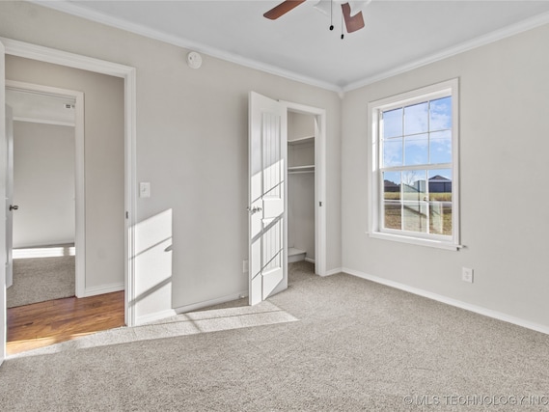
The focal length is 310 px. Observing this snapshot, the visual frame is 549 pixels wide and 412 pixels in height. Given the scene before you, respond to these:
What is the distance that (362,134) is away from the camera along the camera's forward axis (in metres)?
3.90

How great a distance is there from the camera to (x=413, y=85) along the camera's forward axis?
337 centimetres

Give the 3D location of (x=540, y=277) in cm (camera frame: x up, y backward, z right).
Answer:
(-58, -252, 216)

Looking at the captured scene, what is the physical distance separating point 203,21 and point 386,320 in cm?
295

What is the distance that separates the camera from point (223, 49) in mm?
2967

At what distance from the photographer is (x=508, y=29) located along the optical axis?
2611 mm

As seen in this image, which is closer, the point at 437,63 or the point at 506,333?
the point at 506,333

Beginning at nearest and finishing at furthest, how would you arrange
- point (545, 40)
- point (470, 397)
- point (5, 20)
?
point (470, 397), point (5, 20), point (545, 40)

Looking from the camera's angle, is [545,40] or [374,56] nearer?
[545,40]

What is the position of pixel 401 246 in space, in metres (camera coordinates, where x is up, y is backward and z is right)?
(-0.46, -3.53, 1.45)

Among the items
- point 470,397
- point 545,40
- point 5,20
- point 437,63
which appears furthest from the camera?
point 437,63

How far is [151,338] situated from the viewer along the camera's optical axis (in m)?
2.35

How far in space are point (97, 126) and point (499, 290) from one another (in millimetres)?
4347

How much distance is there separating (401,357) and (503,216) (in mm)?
1600

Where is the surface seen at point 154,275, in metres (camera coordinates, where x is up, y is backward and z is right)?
(-0.61, -2.67, -1.04)

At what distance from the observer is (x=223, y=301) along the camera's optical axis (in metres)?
3.10

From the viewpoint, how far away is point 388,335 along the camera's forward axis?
7.95ft

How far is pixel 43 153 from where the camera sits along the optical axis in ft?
19.4

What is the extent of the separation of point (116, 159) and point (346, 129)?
2.89 metres

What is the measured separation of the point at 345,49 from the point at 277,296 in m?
2.61

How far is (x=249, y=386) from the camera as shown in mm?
1787

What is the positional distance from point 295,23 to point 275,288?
2.54 m
